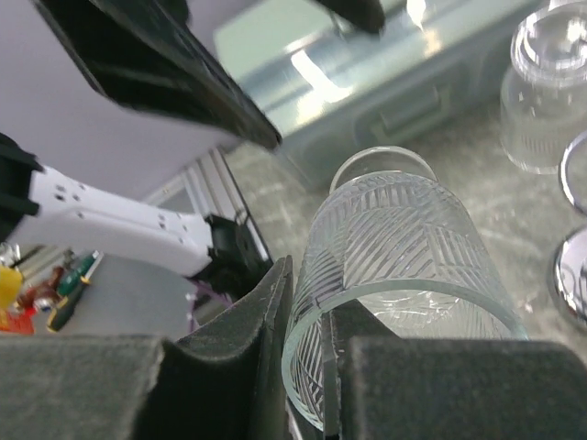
The photo places the point at (523, 45) at a depth of 0.234m.
As far as I can tell, the point at (109, 86) is 0.170m from the camera.
Looking through the camera, the point at (359, 98) is about 0.489m away.
The point at (38, 265) lies at roughly 0.857m from the camera.
From where the picture was taken, the point at (124, 55) is about 0.159m away.
